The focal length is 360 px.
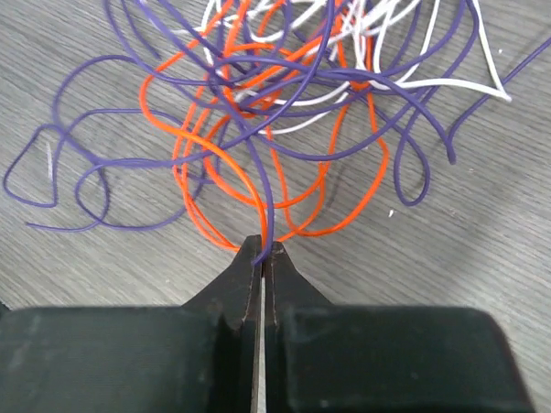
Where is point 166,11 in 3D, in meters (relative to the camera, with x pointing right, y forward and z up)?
(-0.058, 0.188, 0.103)

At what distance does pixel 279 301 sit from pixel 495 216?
0.11 metres

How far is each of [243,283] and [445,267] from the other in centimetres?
9.8

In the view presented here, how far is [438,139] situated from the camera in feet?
0.50

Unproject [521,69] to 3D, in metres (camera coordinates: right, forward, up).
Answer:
(0.097, 0.142, 0.054)

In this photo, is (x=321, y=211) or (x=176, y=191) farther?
(x=176, y=191)

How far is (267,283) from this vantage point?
0.325 ft

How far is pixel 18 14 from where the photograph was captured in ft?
0.72

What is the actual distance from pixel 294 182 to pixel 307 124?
2.8 centimetres

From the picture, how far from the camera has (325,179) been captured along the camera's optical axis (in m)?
0.17

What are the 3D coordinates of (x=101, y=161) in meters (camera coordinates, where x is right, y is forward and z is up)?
(-0.100, 0.204, 0.026)

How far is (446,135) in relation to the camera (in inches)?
5.83

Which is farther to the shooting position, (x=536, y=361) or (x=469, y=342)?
(x=536, y=361)

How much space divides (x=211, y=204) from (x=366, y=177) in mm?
78

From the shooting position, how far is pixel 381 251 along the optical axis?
0.522 ft

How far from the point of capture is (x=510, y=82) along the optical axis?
143mm

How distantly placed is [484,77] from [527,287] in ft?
0.28

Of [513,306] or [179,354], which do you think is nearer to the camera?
[179,354]

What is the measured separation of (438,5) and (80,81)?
192 mm

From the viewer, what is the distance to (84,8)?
20.5cm

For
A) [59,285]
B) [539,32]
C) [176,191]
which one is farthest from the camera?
[59,285]

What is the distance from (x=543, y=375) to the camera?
14.1 centimetres

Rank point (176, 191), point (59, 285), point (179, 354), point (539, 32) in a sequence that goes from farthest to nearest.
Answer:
point (59, 285) → point (176, 191) → point (539, 32) → point (179, 354)
